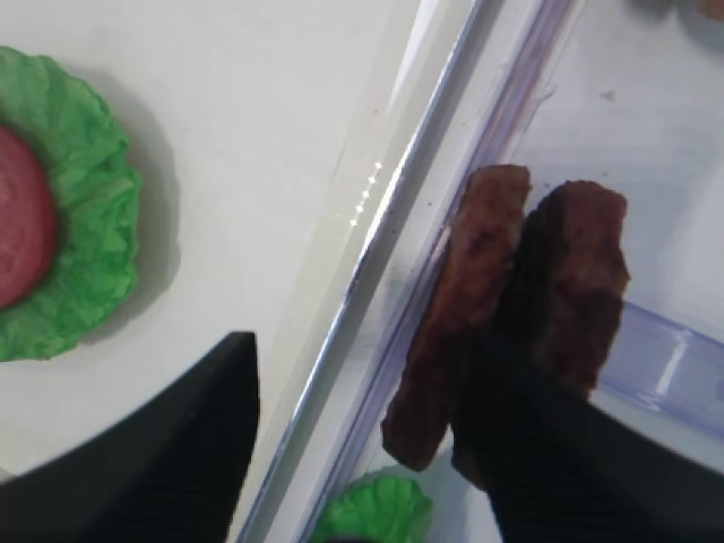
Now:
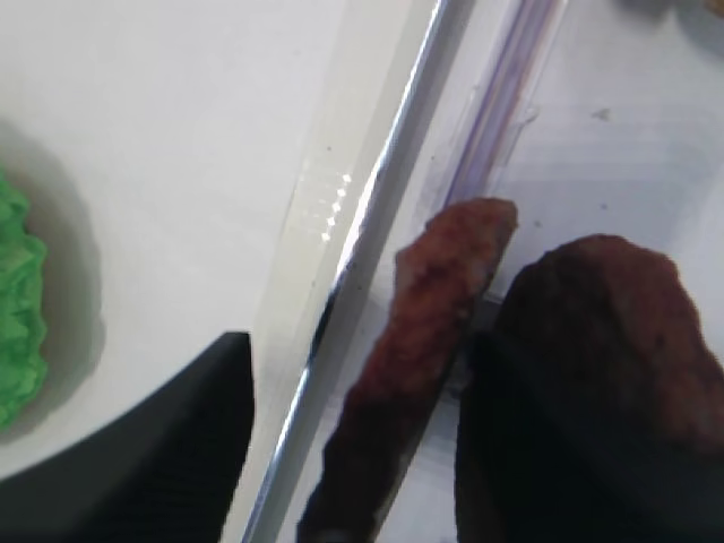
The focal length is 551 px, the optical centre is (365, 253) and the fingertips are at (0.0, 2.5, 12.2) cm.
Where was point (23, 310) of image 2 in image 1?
[123, 227]
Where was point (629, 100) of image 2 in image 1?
[634, 85]
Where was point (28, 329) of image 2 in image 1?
[126, 244]
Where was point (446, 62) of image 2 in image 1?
[479, 45]
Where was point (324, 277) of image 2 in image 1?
[364, 222]
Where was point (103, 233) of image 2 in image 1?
[183, 171]
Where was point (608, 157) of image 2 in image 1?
[612, 132]
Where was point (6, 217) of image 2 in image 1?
[113, 151]
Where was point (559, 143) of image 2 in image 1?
[571, 117]
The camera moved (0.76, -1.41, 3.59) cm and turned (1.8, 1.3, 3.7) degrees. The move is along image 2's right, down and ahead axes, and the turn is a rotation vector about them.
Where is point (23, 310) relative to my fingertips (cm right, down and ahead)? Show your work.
Same point in image 1: (123, 227)
Lens distortion: small
Corrected for the turn = (123, 227) rotated by (-1.8, -1.3, -3.7) degrees = (107, 260)
Shift in x = 107 − 23 = 84 px
Pixels from centre = 107 − 365 = -258 px
Depth = (focal length × move right − pixels from centre × move ahead) / shift = (551 × 0.76 − (-258) × 3.59) / 84 = (418.76 − (-926.22)) / 84 = 1344.98 / 84 = 16.0 cm
Right of the camera = (x − centre x) × depth / focal length = (23 − 365) × 16.0 / 551 = -9.9 cm
Down from the camera = (y − centre y) × depth / focal length = (310 − 253) × 16.0 / 551 = 1.7 cm
From the fingertips = (right, down, depth) − fingertips = (-9.9, 1.7, 16.0) − (0.0, 2.5, 12.2) = (-9.9, -0.8, 3.8) cm
If I closed now, would that point be between the fingertips? no
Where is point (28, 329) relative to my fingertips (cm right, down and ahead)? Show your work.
Same point in image 1: (126, 244)
Lens distortion: small
Corrected for the turn = (126, 244) rotated by (-1.8, -1.3, -3.7) degrees = (111, 277)
Shift in x = 111 − 28 = 83 px
Pixels from centre = 111 − 365 = -254 px
Depth = (focal length × move right − pixels from centre × move ahead) / shift = (551 × 0.76 − (-254) × 3.59) / 83 = (418.76 − (-911.86)) / 83 = 1330.62 / 83 = 16.0 cm
Right of the camera = (x − centre x) × depth / focal length = (28 − 365) × 16.0 / 551 = -9.8 cm
Down from the camera = (y − centre y) × depth / focal length = (329 − 253) × 16.0 / 551 = 2.2 cm
From the fingertips = (right, down, depth) − fingertips = (-9.8, 2.2, 16.0) − (0.0, 2.5, 12.2) = (-9.8, -0.3, 3.8) cm
If I closed now, would that point be between the fingertips? no
